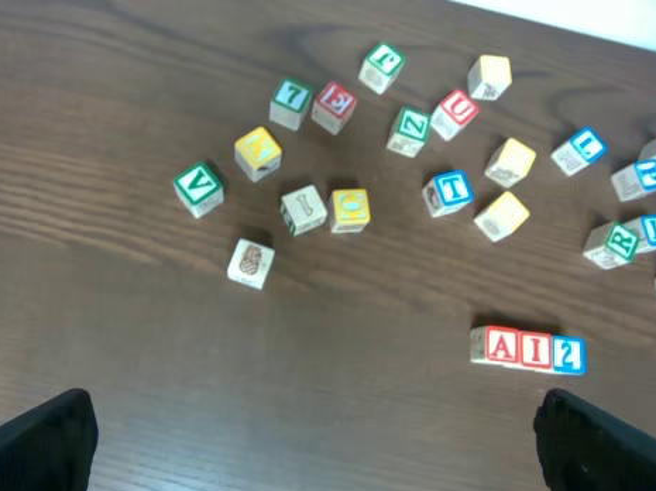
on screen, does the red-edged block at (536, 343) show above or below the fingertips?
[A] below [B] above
B

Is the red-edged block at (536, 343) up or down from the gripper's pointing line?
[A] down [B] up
A

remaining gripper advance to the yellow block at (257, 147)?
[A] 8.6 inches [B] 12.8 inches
B

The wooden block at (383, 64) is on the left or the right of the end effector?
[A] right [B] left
A

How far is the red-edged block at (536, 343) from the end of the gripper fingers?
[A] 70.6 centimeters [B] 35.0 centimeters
B

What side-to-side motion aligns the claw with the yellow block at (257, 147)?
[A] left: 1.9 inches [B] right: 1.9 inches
A

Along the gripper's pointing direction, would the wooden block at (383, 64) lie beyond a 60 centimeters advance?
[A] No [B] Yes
A

